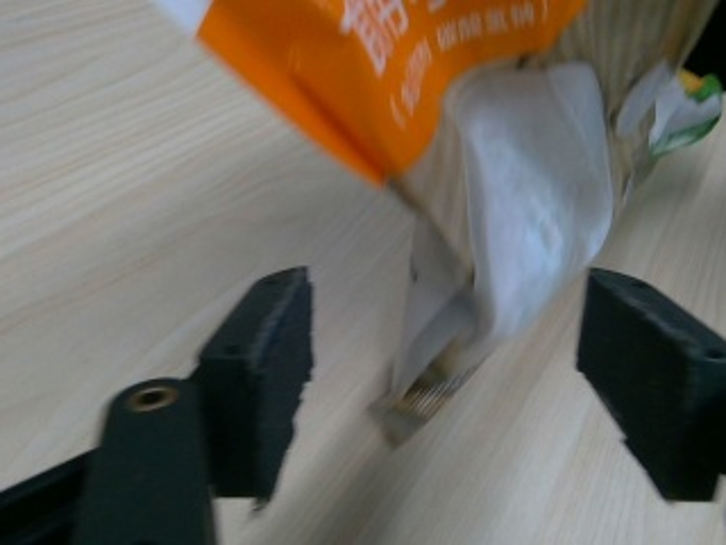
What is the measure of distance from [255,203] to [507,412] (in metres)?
0.124

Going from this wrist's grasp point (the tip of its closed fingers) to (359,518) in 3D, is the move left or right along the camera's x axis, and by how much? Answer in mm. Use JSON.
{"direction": "left", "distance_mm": 20}

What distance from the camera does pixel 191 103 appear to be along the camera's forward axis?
0.770ft

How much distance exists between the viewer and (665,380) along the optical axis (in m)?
0.070

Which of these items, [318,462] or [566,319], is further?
[566,319]

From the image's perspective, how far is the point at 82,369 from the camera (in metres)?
0.151

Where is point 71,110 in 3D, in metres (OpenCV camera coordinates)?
(-0.124, -0.069, 0.220)

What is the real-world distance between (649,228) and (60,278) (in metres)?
0.246

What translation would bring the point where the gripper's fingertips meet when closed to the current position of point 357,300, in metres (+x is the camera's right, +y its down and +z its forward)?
(-0.021, 0.003, 0.066)

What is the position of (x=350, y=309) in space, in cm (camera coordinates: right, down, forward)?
(-0.4, 1.3, 17.6)

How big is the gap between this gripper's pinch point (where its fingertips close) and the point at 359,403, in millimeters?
58

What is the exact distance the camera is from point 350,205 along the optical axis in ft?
0.681

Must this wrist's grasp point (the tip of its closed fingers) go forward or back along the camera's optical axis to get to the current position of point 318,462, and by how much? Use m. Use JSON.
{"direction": "forward", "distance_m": 0.031}

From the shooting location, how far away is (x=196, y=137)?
0.724ft

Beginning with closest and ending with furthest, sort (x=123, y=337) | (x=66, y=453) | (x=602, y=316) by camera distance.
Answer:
(x=602, y=316) < (x=66, y=453) < (x=123, y=337)

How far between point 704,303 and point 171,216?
22.3cm

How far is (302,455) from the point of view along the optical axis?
0.144 m

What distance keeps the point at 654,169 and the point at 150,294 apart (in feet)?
0.842

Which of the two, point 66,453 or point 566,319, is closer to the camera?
point 66,453

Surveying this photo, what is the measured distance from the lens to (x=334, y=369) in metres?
0.161

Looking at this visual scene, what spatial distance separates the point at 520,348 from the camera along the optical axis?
0.575 feet

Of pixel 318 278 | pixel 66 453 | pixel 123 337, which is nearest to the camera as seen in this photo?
pixel 66 453

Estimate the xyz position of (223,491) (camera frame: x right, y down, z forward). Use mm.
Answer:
(-20, 32, 73)

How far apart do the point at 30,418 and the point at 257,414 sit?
0.347ft

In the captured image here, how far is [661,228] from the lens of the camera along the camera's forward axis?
0.750ft

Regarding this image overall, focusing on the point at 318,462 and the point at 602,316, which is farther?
the point at 318,462

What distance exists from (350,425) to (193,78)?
0.617 feet
